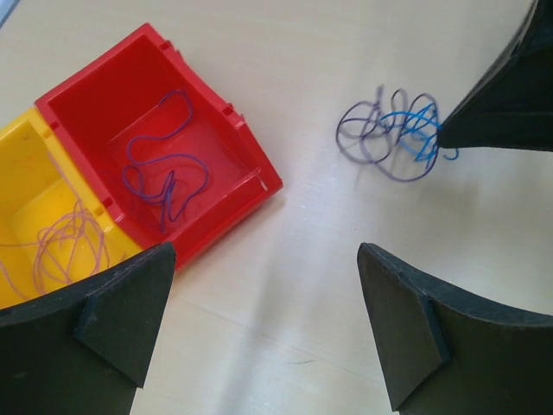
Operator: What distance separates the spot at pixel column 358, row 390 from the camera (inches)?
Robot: Roughly 10.4 inches.
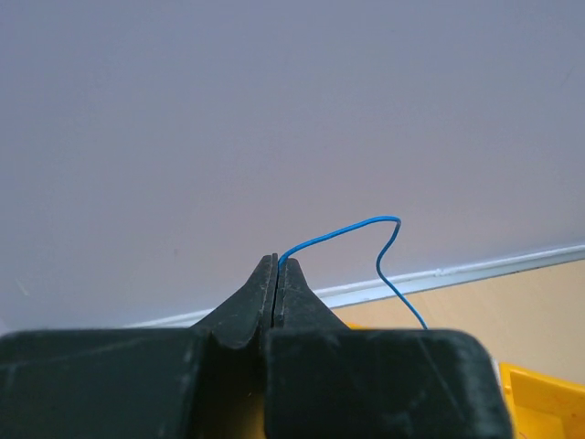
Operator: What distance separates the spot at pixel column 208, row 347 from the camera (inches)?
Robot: Roughly 1.6 inches.
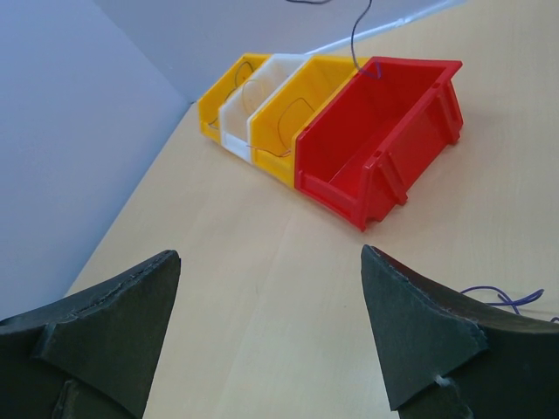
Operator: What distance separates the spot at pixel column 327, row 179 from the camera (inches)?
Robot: Roughly 17.3 inches.
